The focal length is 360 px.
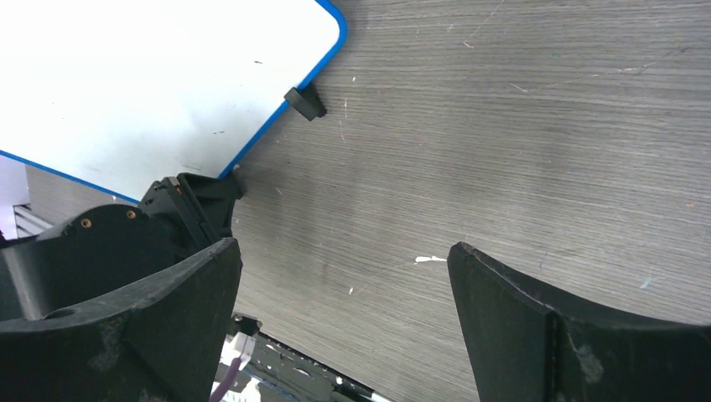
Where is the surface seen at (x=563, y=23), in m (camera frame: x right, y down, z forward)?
(0.134, -0.115, 0.227)

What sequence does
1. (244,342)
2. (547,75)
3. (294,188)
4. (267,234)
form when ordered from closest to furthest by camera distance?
(547,75), (244,342), (294,188), (267,234)

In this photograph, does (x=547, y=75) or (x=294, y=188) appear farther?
(x=294, y=188)

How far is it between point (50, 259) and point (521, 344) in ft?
0.665

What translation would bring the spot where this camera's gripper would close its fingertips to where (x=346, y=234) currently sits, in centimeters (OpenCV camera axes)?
(-0.1, 1.0, 19.2)

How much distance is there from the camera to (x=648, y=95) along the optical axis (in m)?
0.212

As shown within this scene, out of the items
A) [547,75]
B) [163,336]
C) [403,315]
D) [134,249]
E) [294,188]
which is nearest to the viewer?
[163,336]

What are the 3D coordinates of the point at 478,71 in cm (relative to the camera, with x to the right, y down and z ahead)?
(9.1, -9.6, 25.7)

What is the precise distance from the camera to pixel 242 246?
16.49 inches

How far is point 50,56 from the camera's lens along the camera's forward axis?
0.881ft

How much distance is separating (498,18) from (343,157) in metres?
0.160

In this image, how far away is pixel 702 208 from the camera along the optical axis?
0.209m

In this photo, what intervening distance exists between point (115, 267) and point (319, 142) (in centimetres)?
19.7

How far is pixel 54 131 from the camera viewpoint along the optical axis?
32.0cm

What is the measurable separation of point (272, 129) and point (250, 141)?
0.090 feet

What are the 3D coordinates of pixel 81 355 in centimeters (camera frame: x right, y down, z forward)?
(-4.6, 2.6, 6.1)

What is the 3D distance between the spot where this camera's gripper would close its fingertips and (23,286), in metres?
0.149

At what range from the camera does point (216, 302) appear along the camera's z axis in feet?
0.405

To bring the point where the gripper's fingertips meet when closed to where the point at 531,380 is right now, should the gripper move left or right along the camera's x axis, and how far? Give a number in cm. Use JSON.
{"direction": "right", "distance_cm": 4.4}

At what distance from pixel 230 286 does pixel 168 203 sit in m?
0.188

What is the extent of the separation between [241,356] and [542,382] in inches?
10.47

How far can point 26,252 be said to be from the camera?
6.52 inches

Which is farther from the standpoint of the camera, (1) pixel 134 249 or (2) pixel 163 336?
(1) pixel 134 249

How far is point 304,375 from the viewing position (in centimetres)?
40.4

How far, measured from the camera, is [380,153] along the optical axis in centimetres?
30.9

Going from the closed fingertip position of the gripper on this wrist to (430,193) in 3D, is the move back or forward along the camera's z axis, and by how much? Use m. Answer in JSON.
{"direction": "forward", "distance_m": 0.143}

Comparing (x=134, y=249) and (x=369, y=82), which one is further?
(x=369, y=82)
